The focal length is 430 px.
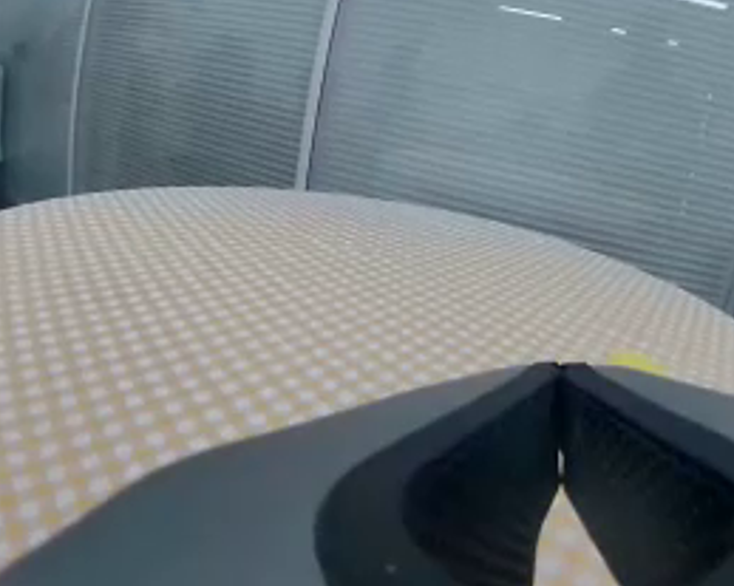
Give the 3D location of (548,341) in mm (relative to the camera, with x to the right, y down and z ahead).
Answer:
(180, 57, 424)

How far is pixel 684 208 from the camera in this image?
72.5cm

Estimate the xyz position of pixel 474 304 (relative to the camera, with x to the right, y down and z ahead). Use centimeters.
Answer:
(12.0, 1.6, 49.4)

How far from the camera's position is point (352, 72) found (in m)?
0.96

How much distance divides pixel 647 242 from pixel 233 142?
1096 millimetres

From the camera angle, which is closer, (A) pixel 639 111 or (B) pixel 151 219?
(B) pixel 151 219

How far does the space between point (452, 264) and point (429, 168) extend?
43.3 centimetres

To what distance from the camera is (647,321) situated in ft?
1.52

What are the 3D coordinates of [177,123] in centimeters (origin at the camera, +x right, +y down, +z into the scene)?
(-59.2, -46.3, 126.5)

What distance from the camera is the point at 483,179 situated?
90.8 centimetres

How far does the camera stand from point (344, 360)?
0.38 meters

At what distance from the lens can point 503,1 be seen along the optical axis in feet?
2.44

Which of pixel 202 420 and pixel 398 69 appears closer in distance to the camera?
pixel 202 420

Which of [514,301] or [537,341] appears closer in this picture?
[537,341]

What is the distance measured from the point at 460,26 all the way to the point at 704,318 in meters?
0.77

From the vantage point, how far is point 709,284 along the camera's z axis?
0.76 meters

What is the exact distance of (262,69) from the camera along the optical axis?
1.07m

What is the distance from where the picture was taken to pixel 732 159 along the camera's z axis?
638mm

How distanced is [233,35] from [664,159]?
115.7cm

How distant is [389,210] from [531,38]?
481mm

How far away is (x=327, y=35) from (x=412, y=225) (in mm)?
575

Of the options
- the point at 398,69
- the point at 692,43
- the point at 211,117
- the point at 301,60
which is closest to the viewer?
the point at 692,43

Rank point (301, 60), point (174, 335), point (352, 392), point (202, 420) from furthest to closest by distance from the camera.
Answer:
point (301, 60)
point (174, 335)
point (352, 392)
point (202, 420)
